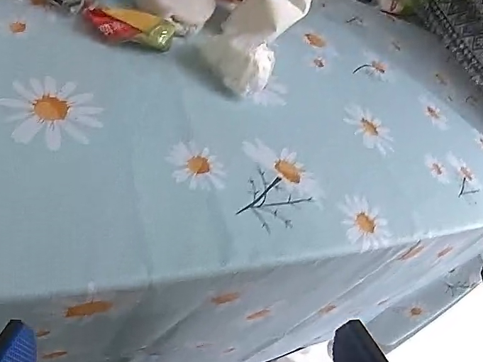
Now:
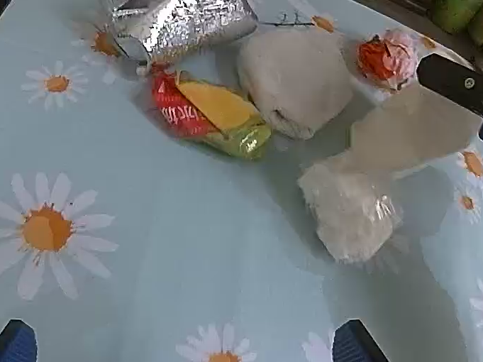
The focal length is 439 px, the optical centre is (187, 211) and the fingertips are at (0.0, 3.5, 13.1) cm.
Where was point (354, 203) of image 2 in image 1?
[244, 53]
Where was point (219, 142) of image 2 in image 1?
[143, 39]
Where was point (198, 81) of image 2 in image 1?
[114, 8]
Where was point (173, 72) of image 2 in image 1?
[95, 7]
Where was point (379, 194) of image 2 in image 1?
[259, 43]
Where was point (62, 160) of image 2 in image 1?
[43, 68]
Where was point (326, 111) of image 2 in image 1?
[204, 13]
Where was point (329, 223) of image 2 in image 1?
[231, 72]
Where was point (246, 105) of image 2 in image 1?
[152, 16]
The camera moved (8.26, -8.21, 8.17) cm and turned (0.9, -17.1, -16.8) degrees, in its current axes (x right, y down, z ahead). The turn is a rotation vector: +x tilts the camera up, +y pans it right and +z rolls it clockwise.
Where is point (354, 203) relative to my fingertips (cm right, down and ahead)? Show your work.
In image 1: (244, 53)
Lens distortion: too large to triangulate
Estimated depth ≈ 21.0 cm
Right of the camera ≈ 8.4 cm
Down from the camera ≈ -0.4 cm
From the fingertips = (right, down, depth) − fingertips = (8.4, -0.4, 21.0) − (0.0, 3.5, 13.1) = (8.4, -3.9, 7.9) cm
Would closing now pinch that exact spot? no
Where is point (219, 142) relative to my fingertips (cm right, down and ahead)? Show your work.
In image 1: (143, 39)
Lens distortion: large, but it has little effect on this depth
Without the rotation = (143, 39) rotated by (-0.9, 17.1, 16.8) degrees = (326, 56)
Parallax in x = 326 − 219 = 107 px
Pixels from centre = 326 − 187 = 139 px
Depth = (focal length × move right − pixels from centre × move ahead) ÷ parallax = (439 × 8.26 − 139 × 8.17) ÷ 107 = (3626.14 − 1135.63) ÷ 107 = 2490.51 ÷ 107 = 23.3 cm
Right of the camera = (x − centre x) × depth ÷ focal length = (219 − 187) × 23.3 ÷ 439 = 1.7 cm
Down from the camera = (y − centre y) × depth ÷ focal length = (142 − 211) × 23.3 ÷ 439 = -3.7 cm
From the fingertips = (right, down, depth) − fingertips = (1.7, -3.7, 23.3) − (0.0, 3.5, 13.1) = (1.7, -7.2, 10.2) cm
Would closing now pinch that exact spot? no
